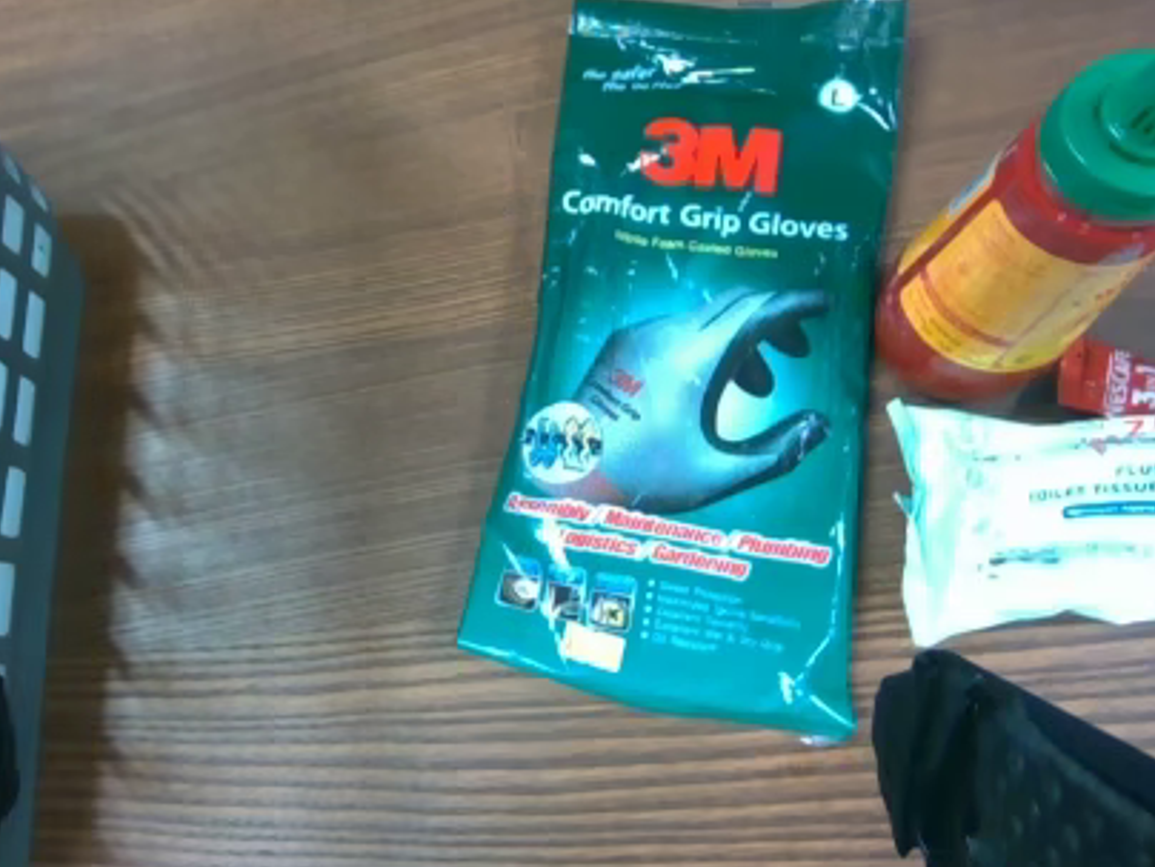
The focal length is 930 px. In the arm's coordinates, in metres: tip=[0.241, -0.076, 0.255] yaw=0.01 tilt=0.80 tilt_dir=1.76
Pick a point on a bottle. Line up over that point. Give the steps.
Bottle: at (1013, 270)
Spot straight below the gripper: (584, 695)
Error right in the picture ≈ 0.130 m
Error up in the picture ≈ 0.114 m
Picture right, in the arm's axes = (cos(yaw), sin(yaw)) = (cos(0.01), sin(0.01)) = (1.000, 0.010)
Picture up, in the arm's axes = (-sin(yaw), cos(yaw)) = (-0.010, 1.000)
Move = error right · picture right + error up · picture up = 0.130 · (1.000, 0.010) + 0.114 · (-0.010, 1.000) = (0.129, 0.115) m
New position = tip + move = (0.241, -0.076) + (0.129, 0.115) = (0.370, 0.039) m
Distance to move = √(0.129² + 0.115²) = 0.173 m
Lined up before moving (within 0.02 m)? 0.173 ≥ 0.02, so no
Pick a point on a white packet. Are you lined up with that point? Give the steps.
White packet: at (1122, 522)
Spot straight below the gripper: (584, 695)
Error right in the picture ≈ 0.176 m
Error up in the picture ≈ 0.053 m
Picture right, in the arm's axes = (cos(yaw), sin(yaw)) = (cos(0.01), sin(0.01)) = (1.000, 0.010)
Picture up, in the arm's axes = (-sin(yaw), cos(yaw)) = (-0.010, 1.000)
Move = error right · picture right + error up · picture up = 0.176 · (1.000, 0.010) + 0.053 · (-0.010, 1.000) = (0.175, 0.055) m
New position = tip + move = (0.241, -0.076) + (0.175, 0.055) = (0.416, -0.021) m
Distance to move = √(0.175² + 0.055²) = 0.183 m
Lined up (within 0.02 m)? 0.183 ≥ 0.02, so no
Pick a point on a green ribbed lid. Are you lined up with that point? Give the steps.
Green ribbed lid: at (1147, 127)
Spot straight below the gripper: (584, 695)
Error right in the picture ≈ 0.141 m
Error up in the picture ≈ 0.124 m
Picture right, in the arm's axes = (cos(yaw), sin(yaw)) = (cos(0.01), sin(0.01)) = (1.000, 0.010)
Picture up, in the arm's axes = (-sin(yaw), cos(yaw)) = (-0.010, 1.000)
Move = error right · picture right + error up · picture up = 0.141 · (1.000, 0.010) + 0.124 · (-0.010, 1.000) = (0.140, 0.125) m
New position = tip + move = (0.241, -0.076) + (0.140, 0.125) = (0.381, 0.049) m
Distance to move = √(0.140² + 0.125²) = 0.188 m
Lined up (within 0.02 m)? 0.188 ≥ 0.02, so no
